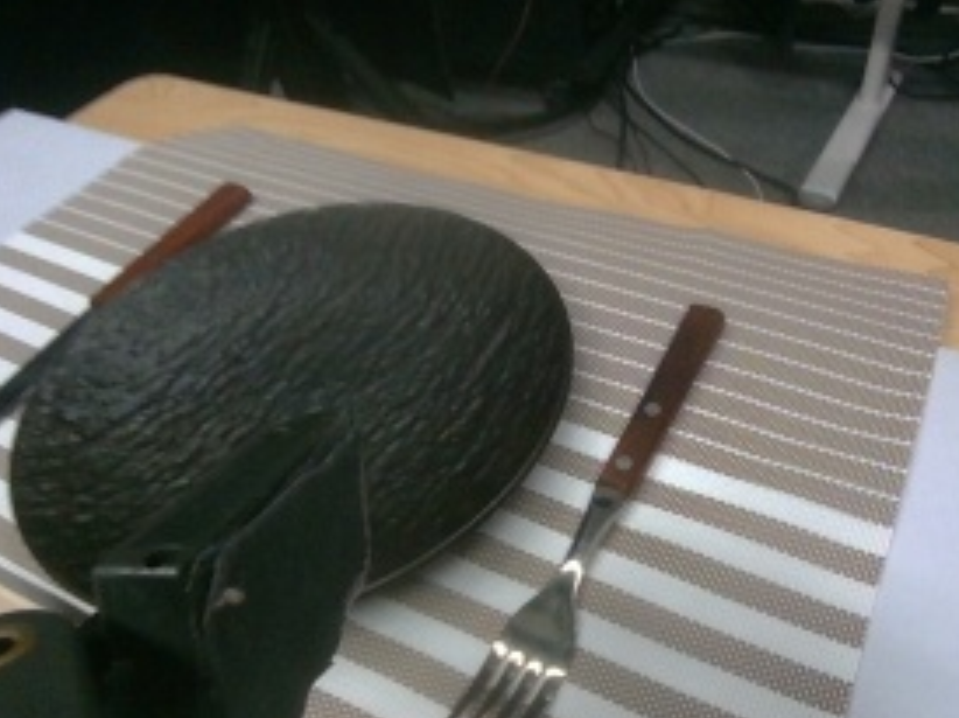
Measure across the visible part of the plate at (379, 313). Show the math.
True size ≈ 20.5 cm
Opposite edges: (30, 404), (566, 391)
Size in pixels = sqrt((566 - 30)^2 + (404 - 391)^2) = 536 px
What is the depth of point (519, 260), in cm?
32.4
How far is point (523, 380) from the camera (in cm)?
28.6
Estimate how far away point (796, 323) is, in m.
0.323
